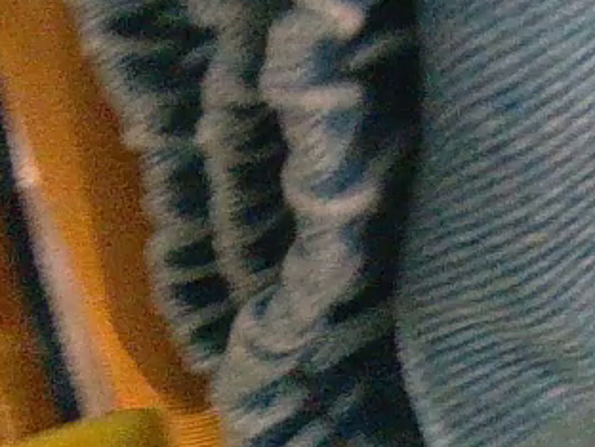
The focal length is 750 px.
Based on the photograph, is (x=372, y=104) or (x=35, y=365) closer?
(x=372, y=104)

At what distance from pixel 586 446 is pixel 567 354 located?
0.037 feet

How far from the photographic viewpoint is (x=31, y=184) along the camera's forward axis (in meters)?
0.138

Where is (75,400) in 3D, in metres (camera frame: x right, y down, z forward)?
(-0.039, 0.031, 0.143)

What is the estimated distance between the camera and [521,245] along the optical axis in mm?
75

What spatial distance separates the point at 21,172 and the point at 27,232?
0.010 m

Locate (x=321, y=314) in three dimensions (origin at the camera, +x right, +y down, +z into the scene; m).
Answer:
(0.003, 0.010, 0.087)

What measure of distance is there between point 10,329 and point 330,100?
8.6 centimetres

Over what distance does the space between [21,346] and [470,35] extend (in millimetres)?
101

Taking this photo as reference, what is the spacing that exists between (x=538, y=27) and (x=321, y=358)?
0.045 meters

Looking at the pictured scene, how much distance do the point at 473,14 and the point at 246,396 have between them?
0.174 feet

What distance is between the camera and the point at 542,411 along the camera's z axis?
78 mm

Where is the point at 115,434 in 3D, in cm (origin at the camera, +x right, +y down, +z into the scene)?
(-2.0, 2.3, 8.8)

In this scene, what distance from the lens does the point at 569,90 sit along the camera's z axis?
0.233 ft

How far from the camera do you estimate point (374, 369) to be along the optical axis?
0.299ft

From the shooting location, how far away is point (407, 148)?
82 mm

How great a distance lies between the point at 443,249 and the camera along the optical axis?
0.079 meters

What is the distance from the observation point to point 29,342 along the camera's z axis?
14.0 cm

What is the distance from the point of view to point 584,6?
6.9 centimetres
